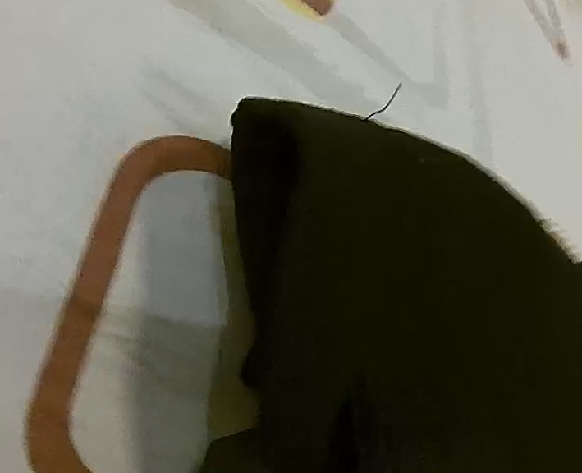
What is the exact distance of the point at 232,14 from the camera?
0.545 ft

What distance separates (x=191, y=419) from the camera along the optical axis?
4.56 inches

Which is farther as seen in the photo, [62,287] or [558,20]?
[558,20]

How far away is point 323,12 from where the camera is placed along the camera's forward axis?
20.4cm

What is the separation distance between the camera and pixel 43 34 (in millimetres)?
116

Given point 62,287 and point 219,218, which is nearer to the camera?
point 62,287

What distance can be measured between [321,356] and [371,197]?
2.13 inches

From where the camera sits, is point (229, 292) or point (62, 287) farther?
point (229, 292)

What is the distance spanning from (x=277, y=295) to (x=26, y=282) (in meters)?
0.058

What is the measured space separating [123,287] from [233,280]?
3.3 cm

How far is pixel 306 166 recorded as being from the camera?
0.441 ft

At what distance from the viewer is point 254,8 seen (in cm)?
17.4

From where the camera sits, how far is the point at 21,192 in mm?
103

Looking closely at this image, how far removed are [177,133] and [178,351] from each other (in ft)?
0.196

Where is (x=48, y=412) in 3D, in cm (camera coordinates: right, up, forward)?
(-5.2, -3.6, 9.4)

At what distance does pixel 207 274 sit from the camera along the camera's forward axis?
131 millimetres

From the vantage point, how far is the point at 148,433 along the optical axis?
10.8cm

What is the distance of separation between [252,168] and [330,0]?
0.388ft

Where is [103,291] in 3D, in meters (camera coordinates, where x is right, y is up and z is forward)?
(-0.044, -0.012, 0.111)

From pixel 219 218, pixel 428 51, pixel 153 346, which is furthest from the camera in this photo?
pixel 428 51

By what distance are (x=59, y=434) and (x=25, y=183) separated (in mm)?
56

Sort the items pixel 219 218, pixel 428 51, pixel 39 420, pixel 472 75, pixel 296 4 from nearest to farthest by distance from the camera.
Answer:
pixel 39 420 → pixel 219 218 → pixel 296 4 → pixel 428 51 → pixel 472 75

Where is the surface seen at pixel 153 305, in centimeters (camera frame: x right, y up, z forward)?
(-3.3, -1.6, 11.8)
